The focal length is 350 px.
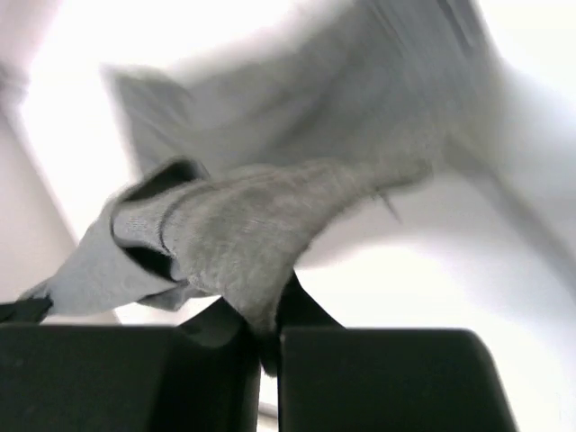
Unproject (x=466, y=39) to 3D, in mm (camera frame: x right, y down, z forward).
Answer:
(123, -126, 241)

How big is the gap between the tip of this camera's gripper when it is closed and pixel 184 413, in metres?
0.11

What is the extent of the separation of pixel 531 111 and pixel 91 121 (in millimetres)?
626

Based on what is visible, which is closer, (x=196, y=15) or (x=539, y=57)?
(x=539, y=57)

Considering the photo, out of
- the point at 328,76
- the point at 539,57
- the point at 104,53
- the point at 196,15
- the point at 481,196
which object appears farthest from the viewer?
the point at 104,53

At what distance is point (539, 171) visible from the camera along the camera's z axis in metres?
0.24

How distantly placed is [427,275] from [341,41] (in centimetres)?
21.8

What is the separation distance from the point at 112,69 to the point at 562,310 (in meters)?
0.60

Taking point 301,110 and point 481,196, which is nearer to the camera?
point 481,196

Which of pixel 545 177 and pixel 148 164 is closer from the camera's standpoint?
pixel 545 177

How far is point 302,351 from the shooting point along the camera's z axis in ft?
0.10

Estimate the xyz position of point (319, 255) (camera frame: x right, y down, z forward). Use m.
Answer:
(0.035, 0.037, 0.387)

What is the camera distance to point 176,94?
1.443 ft

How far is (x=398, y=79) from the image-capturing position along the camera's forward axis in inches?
10.90

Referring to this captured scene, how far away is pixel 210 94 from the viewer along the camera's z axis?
40.6 centimetres

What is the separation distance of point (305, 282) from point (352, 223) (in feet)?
0.34

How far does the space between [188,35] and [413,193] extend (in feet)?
1.00

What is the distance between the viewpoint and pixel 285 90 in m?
0.34

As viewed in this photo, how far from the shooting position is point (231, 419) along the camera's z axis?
0.06 m

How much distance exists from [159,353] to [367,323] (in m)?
0.37

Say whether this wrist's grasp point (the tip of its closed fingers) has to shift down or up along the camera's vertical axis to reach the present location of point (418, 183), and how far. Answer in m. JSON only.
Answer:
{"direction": "up", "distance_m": 0.048}

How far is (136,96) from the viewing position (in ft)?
1.62

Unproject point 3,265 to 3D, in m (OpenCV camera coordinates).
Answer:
(-0.596, 0.091, 0.728)

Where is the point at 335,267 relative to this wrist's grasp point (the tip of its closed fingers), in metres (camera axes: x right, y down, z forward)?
(0.057, 0.033, 0.230)

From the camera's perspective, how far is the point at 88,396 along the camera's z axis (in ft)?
0.10

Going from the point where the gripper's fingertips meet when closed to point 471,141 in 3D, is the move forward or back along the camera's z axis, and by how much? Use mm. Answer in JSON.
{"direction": "forward", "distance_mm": 111}

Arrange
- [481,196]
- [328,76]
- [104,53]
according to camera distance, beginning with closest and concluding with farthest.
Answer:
[481,196], [328,76], [104,53]
